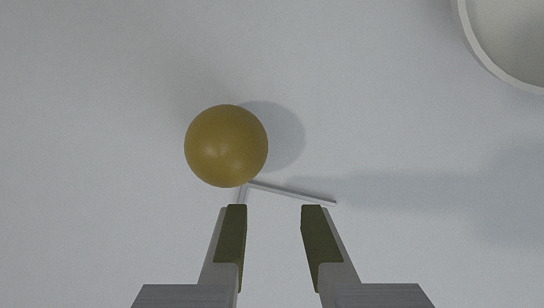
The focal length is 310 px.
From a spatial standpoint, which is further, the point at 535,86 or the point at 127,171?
the point at 127,171

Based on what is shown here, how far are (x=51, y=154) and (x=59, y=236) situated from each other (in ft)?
0.17

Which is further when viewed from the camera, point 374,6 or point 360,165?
point 360,165

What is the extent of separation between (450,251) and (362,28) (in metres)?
0.14

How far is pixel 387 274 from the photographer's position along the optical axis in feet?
0.62

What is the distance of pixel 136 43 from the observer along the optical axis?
0.501 ft

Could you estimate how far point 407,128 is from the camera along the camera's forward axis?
0.541ft

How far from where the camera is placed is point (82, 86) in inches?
6.23

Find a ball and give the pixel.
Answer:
(226, 145)

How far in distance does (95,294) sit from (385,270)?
0.18 metres

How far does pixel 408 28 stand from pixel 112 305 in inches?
9.28

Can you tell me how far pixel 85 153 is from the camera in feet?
0.55

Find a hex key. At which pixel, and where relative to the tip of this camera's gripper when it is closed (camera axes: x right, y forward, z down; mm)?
[281,192], offset (5, 35, -6)

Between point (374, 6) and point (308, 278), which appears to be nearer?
point (374, 6)

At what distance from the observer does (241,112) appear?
0.14 meters

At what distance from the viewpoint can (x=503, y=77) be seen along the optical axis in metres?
0.13

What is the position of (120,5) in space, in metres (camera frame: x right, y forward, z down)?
(-0.073, 0.148, -0.072)

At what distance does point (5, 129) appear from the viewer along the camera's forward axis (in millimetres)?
164

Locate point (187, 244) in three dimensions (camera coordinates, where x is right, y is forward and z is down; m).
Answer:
(-0.051, 0.183, 0.054)
